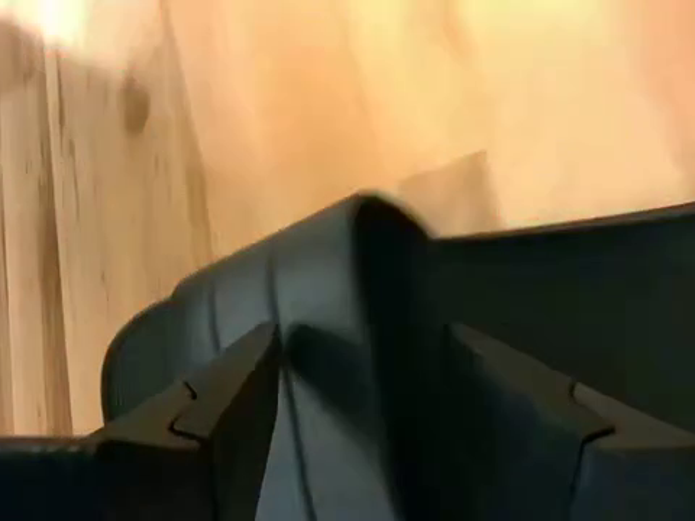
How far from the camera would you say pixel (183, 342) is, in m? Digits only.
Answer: 0.138
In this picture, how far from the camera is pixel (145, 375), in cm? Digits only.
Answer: 14.9
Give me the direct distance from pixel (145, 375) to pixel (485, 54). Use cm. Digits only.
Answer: 15.8
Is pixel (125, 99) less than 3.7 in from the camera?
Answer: No
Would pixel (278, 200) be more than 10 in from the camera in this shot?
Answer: No
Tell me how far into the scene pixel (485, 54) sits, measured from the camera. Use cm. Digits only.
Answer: 16.4
